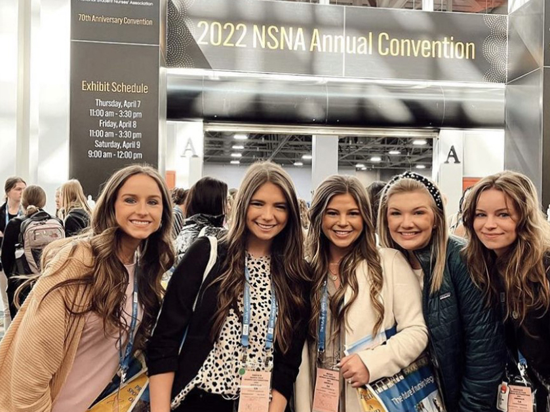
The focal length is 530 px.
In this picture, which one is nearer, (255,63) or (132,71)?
(132,71)

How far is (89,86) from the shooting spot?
5025mm

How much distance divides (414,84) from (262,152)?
16.7m

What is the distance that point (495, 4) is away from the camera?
7.56 m

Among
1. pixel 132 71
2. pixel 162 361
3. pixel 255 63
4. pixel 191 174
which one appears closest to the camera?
pixel 162 361

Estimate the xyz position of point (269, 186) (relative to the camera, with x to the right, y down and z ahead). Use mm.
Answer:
(-17, -68, 1854)

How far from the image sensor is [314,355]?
1.87 metres

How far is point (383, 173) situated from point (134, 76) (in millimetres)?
21347

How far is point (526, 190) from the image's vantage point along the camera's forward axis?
172cm

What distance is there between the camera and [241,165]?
26.0 m

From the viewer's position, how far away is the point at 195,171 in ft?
27.7

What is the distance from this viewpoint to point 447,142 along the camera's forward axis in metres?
8.92

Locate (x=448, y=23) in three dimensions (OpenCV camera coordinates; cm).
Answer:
(219, -229, 656)

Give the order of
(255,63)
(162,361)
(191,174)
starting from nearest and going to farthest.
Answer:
(162,361) < (255,63) < (191,174)

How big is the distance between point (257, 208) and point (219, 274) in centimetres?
26

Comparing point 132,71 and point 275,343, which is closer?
point 275,343

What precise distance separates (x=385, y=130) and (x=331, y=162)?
346cm

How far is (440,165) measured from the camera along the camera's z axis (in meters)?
8.76

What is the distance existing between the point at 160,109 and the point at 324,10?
253 cm

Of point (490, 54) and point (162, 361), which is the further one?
point (490, 54)

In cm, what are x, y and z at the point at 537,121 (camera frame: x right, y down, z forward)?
(278, -89, 545)

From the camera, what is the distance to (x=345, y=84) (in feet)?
20.3

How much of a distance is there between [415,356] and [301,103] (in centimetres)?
463
